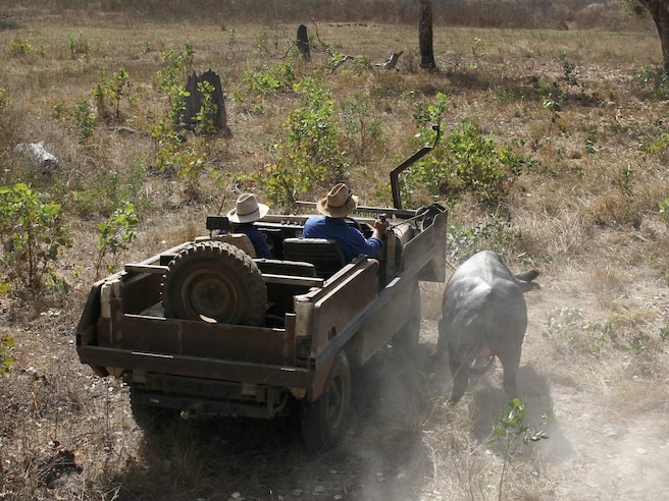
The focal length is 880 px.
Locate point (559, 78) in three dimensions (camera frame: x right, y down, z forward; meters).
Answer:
(5.25, -4.01, 20.58)

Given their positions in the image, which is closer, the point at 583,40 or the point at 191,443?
the point at 191,443

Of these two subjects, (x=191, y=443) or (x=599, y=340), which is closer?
(x=191, y=443)

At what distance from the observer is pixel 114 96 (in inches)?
586

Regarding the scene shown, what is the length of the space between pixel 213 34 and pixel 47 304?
25857 mm

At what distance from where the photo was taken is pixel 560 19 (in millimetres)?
39039

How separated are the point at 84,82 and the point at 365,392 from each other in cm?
1417

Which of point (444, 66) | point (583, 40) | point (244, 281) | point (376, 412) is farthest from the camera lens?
point (583, 40)

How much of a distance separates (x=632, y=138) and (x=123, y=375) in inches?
448

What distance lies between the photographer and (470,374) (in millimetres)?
6224

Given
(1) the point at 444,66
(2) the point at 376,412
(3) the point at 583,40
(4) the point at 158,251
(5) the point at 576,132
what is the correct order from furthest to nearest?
1. (3) the point at 583,40
2. (1) the point at 444,66
3. (5) the point at 576,132
4. (4) the point at 158,251
5. (2) the point at 376,412

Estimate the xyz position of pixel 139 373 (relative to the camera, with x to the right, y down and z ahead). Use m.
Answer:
(-1.10, 0.69, 4.96)

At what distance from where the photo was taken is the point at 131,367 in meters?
4.90

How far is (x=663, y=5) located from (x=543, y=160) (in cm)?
992

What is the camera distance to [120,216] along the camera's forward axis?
7166mm

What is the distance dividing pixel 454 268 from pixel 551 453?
11.1ft

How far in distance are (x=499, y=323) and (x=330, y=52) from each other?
59.2 ft

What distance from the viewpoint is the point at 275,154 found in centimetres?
1249

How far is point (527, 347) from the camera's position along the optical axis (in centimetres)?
705

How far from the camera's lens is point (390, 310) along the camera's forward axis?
6246mm

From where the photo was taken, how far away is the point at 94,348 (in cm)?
492

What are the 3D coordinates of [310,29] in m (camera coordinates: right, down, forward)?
(-0.95, -8.79, 34.82)
